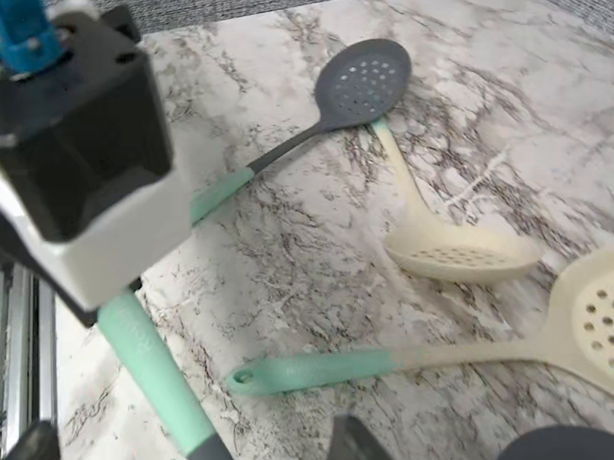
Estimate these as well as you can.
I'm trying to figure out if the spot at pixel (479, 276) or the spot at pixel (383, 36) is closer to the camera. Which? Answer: spot at pixel (479, 276)
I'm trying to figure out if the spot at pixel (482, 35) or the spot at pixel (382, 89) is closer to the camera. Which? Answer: spot at pixel (382, 89)
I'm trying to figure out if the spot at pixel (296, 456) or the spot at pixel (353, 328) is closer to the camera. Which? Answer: spot at pixel (296, 456)
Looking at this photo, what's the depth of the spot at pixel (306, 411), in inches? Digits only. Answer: 13.6
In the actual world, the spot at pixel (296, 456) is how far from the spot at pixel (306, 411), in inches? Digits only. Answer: 1.1
